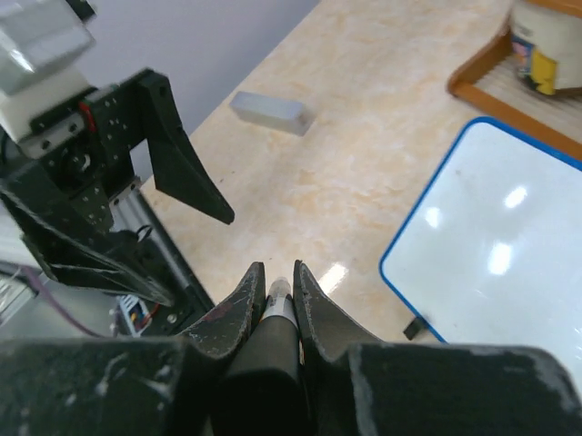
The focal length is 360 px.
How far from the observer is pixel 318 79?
67.5 cm

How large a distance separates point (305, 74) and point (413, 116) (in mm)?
256

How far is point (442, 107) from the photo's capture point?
1.727 ft

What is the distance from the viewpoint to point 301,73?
2.312ft

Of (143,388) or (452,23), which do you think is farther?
(452,23)

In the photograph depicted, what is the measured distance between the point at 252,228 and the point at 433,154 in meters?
0.297

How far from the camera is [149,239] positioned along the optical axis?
0.679 meters

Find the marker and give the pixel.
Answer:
(277, 292)

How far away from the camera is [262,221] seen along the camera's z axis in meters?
0.584

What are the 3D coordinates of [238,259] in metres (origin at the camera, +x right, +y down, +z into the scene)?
(-0.084, 0.061, 0.572)

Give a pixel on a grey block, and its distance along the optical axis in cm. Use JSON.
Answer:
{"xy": [268, 111], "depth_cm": 63.2}

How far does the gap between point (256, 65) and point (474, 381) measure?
0.891 metres

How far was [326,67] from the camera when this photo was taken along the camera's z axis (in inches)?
26.77

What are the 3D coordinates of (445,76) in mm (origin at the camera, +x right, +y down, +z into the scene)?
(239, -224, 548)

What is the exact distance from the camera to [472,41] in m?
0.555

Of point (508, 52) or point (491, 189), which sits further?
point (508, 52)

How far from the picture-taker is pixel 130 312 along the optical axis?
0.617 meters

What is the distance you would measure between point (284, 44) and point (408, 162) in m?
0.437

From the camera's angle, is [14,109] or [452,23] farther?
[452,23]
